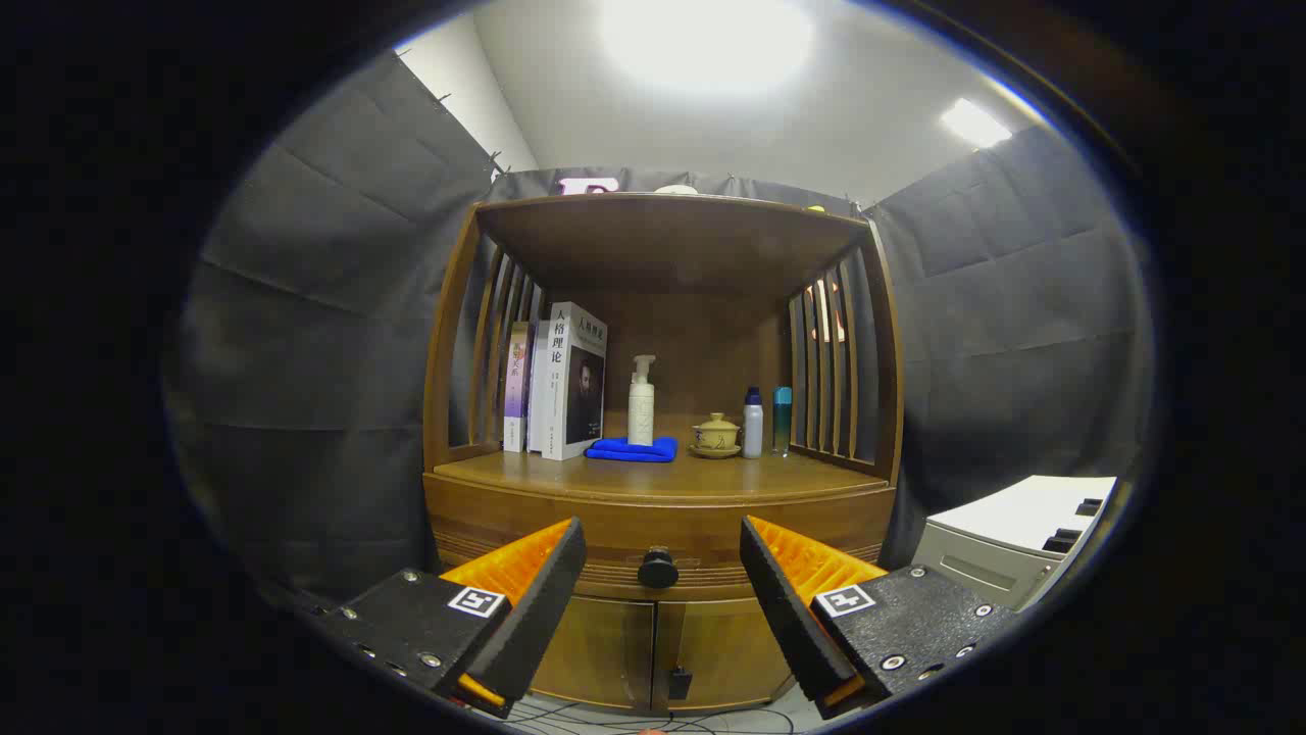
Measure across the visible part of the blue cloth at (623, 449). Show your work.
Actual size ≈ 13.6 cm
Edges: (587, 449), (676, 449)
Size in the image = 676 − 587 = 89 px
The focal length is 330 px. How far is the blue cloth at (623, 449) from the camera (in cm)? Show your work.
Distance = focal length × actual size ÷ size in the image = 330 × 13.6 ÷ 89 = 50.4 cm
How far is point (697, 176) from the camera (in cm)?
123.9
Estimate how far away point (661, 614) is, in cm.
27.0
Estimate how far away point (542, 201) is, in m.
0.342
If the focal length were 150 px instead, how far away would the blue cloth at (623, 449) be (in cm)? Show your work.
Distance = focal length × actual size ÷ size in the image = 150 × 13.6 ÷ 89 = 22.9 cm
